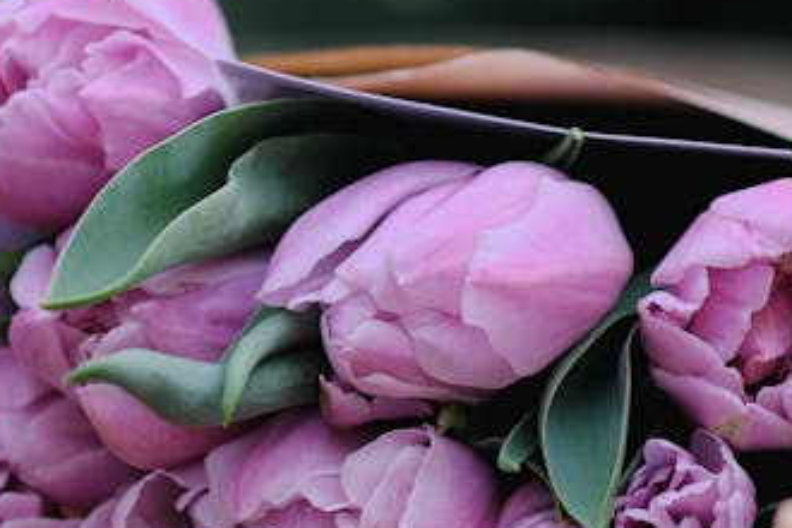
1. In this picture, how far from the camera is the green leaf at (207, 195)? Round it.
0.75 m.
